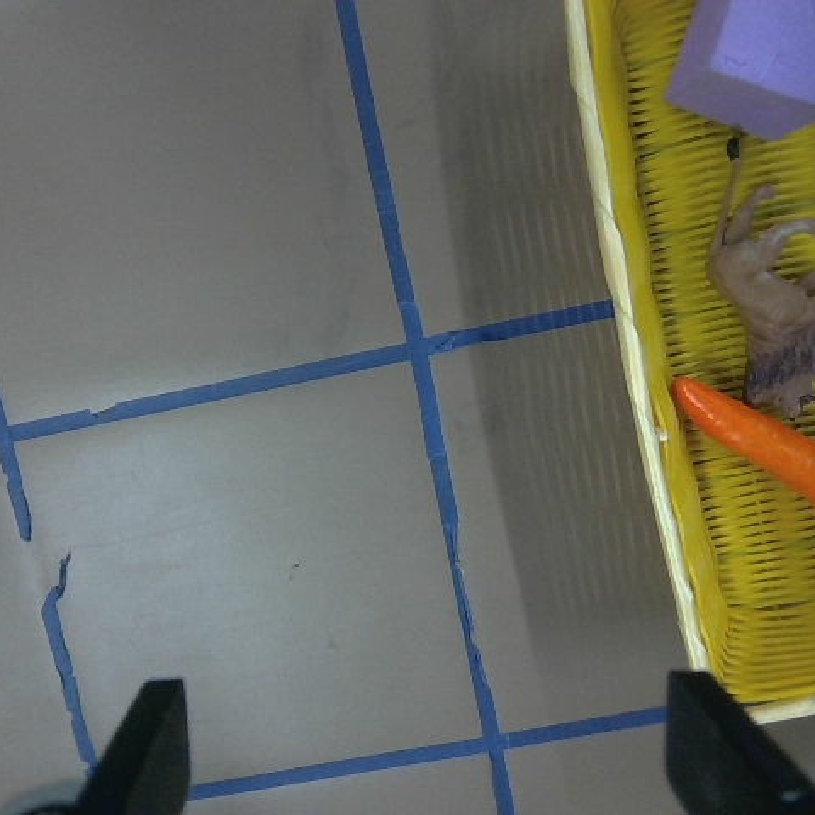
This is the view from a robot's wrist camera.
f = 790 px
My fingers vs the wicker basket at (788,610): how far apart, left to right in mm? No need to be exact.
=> Right: 214 mm.
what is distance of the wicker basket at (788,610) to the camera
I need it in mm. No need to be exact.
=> Around 422 mm.
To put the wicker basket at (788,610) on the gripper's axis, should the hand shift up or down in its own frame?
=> Down.
